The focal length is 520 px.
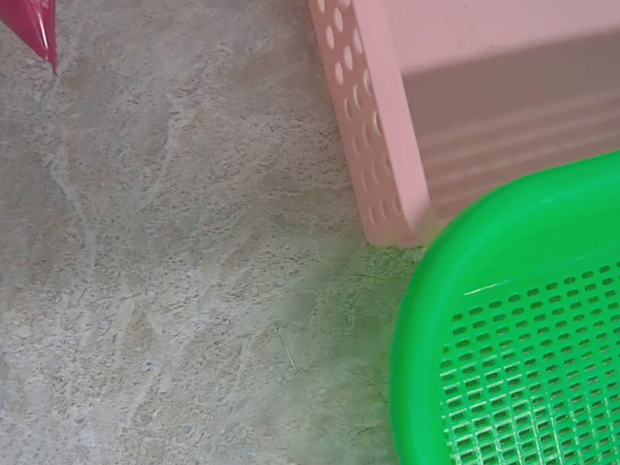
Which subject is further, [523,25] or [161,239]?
[523,25]

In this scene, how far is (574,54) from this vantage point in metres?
0.287

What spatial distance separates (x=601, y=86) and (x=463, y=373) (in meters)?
0.168

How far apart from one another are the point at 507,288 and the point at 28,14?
22.3 cm

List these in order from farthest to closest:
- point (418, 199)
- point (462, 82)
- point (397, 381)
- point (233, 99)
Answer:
point (462, 82), point (233, 99), point (418, 199), point (397, 381)

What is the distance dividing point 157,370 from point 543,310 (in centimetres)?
19.2

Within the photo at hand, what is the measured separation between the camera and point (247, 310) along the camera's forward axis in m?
0.235

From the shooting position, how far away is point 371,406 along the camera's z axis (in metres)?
0.244

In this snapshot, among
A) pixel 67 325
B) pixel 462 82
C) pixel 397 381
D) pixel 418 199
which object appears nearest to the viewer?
pixel 397 381

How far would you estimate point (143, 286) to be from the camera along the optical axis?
22.6 centimetres

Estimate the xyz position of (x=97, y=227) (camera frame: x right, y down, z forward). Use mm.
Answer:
(-90, -1, 225)

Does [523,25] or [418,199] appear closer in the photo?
[418,199]

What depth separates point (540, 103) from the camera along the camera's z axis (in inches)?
11.00

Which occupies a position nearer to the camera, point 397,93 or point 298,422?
point 397,93

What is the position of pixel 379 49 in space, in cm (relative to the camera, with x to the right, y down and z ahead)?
(2.3, -5.5, 17.8)

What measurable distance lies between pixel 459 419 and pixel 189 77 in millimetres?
198

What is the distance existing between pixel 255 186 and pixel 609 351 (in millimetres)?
205

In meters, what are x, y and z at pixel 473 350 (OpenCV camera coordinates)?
(0.082, 0.056, 0.251)

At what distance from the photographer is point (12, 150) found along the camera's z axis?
0.221m

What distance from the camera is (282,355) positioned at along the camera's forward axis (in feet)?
0.777

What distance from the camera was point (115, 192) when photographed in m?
0.228

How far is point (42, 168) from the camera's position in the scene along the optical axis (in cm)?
22.2

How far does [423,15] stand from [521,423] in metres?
0.200
